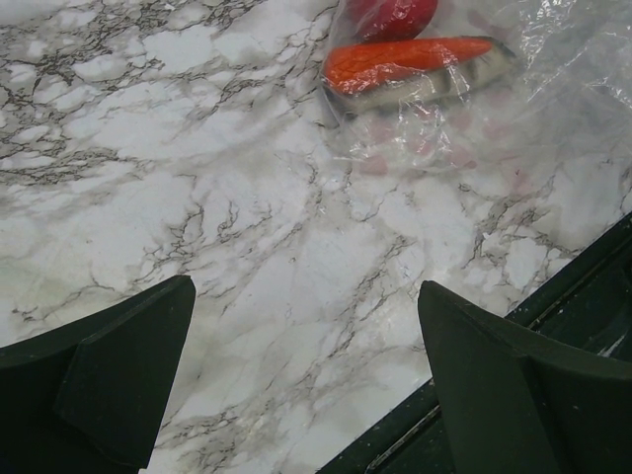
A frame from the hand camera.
Query: The spot at 36,240 and the spot at 139,355: which one is nearer to the camera?
Result: The spot at 139,355.
Query: Compute the depth of the spot at 81,76 in camera coordinates. In cm, please.
Result: About 30.9 cm.
Query: So which is further, the spot at 575,268 or the spot at 572,44?
Result: The spot at 572,44.
Query: Work out how far the spot at 36,69 is from the camera's viewpoint. In cm, please.
Result: About 30.2 cm.
